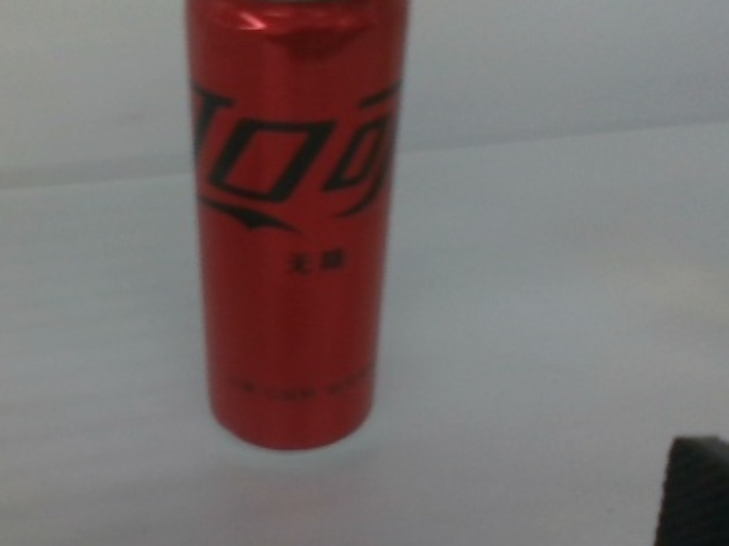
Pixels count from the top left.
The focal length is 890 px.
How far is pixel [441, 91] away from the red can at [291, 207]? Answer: 306 mm
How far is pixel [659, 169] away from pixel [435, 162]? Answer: 115 mm
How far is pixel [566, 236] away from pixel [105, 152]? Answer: 242 mm
